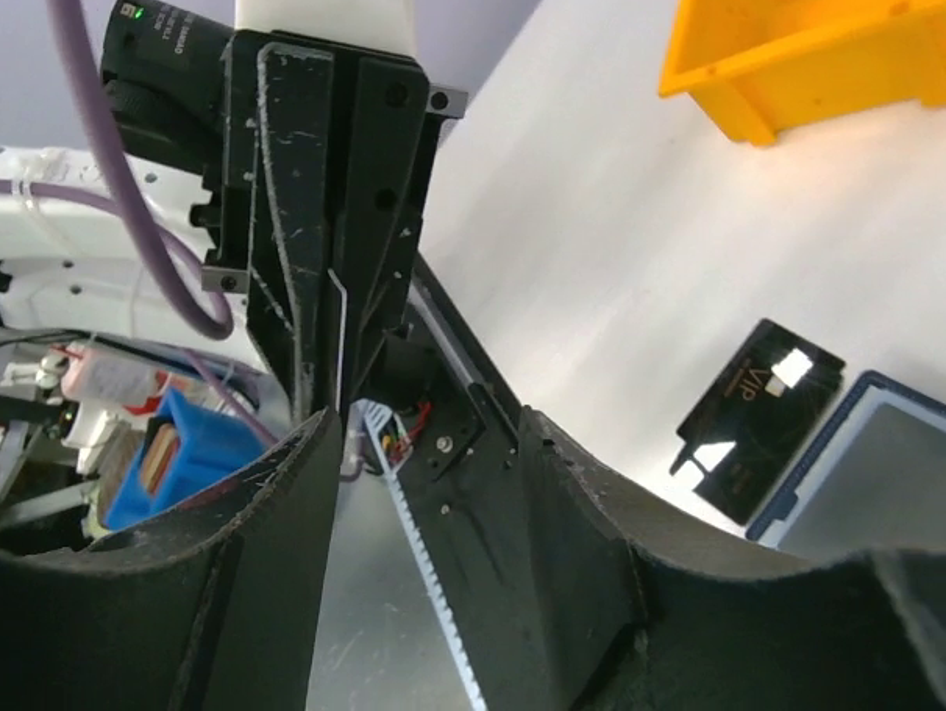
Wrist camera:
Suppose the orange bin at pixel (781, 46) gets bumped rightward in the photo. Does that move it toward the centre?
no
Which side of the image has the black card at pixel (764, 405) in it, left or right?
right
